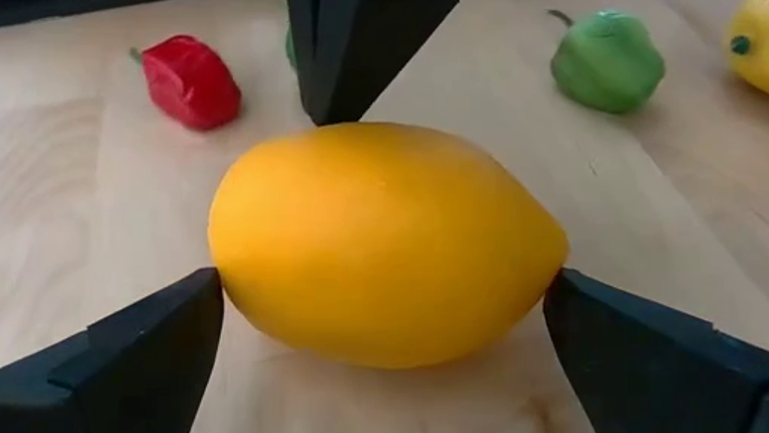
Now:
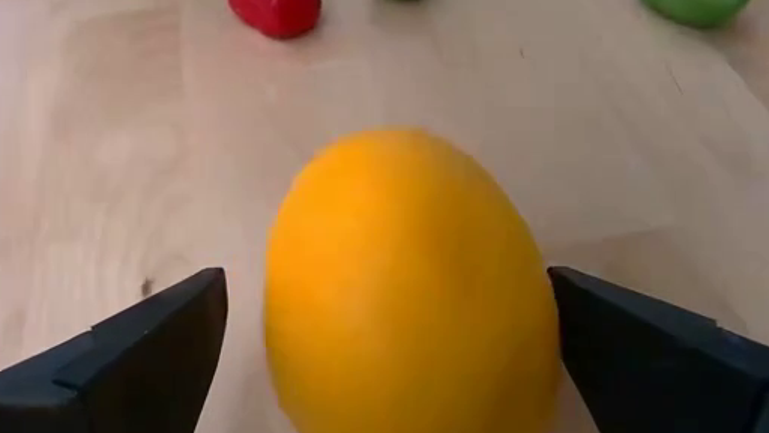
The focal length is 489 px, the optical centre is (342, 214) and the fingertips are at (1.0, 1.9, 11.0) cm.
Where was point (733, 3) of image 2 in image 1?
[639, 91]
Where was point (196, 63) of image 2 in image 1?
[110, 155]
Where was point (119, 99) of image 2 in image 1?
[28, 192]
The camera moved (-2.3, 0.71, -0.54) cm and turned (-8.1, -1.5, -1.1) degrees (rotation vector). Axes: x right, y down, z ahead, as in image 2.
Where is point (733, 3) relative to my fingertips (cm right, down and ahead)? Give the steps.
Match in image 1: (639, 91)
Lens distortion: small
Corrected for the turn = (639, 91) rotated by (8.1, 1.5, 1.1) degrees = (675, 18)
Parallax in x = 675 − 733 = -58 px
Pixels from centre = 675 − 342 = 333 px
Depth = (focal length × move right − pixels from centre × move ahead) ÷ parallax = (489 × (-2.3) − 333 × (-0.54)) ÷ (-58) = (-1124.7 − (-179.82)) ÷ (-58) = -944.88 ÷ (-58) = 16.3 cm
Right of the camera ≈ 13.3 cm
Down from the camera ≈ -7.1 cm
Offset = (right, down, depth) − fingertips = (13.3, -7.1, 16.3) − (1.0, 1.9, 11.0) = (12.3, -9.0, 5.3) cm
Between the fingers? no
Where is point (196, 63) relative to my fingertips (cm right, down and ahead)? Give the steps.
Match in image 1: (110, 155)
Lens distortion: small
Corrected for the turn = (110, 155) rotated by (8.1, 1.5, 1.1) degrees = (121, 80)
Parallax in x = 121 − 196 = -75 px
Pixels from centre = 121 − 342 = -221 px
Depth = (focal length × move right − pixels from centre × move ahead) ÷ parallax = (489 × (-2.3) − (-221) × (-0.54)) ÷ (-75) = (-1124.7 − 119.34) ÷ (-75) = -1244.04 ÷ (-75) = 16.6 cm
Right of the camera = (x − centre x) × depth ÷ focal length = (196 − 342) × 16.6 ÷ 489 = -5.0 cm
Down from the camera = (y − centre y) × depth ÷ focal length = (63 − 214) × 16.6 ÷ 489 = -5.1 cm
Offset = (right, down, depth) − fingertips = (-5.0, -5.1, 16.6) − (1.0, 1.9, 11.0) = (-6.0, -7.0, 5.6) cm
Between the fingers? no
